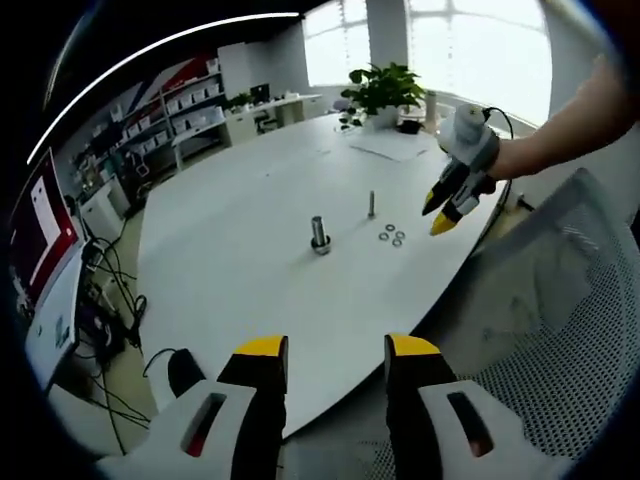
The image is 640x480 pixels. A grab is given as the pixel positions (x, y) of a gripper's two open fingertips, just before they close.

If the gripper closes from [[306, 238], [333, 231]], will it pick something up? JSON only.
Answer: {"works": true}

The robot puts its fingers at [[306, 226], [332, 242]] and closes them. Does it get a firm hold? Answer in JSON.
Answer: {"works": true}

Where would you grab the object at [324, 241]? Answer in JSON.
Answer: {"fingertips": [[306, 237], [332, 231]]}

